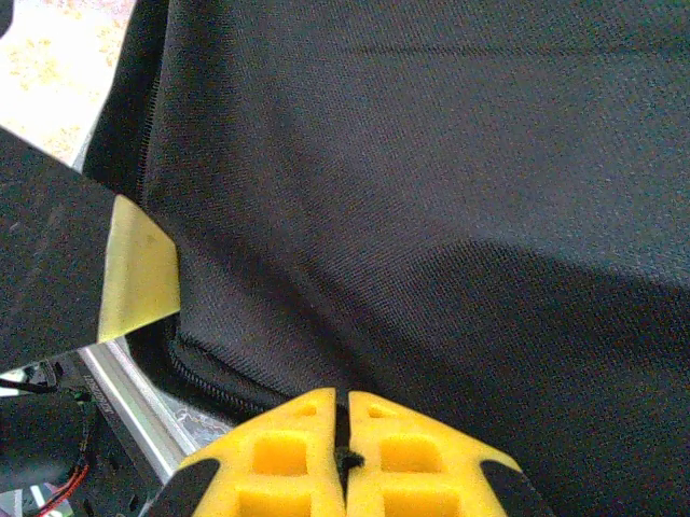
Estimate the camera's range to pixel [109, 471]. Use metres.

approximately 0.298 metres

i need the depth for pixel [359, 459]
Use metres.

approximately 0.064 metres

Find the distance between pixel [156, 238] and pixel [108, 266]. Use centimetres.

approximately 2.3 centimetres

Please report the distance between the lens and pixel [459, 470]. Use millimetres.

approximately 61 millimetres

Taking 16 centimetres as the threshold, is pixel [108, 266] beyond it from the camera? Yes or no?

no

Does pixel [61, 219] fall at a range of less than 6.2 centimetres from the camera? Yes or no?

no

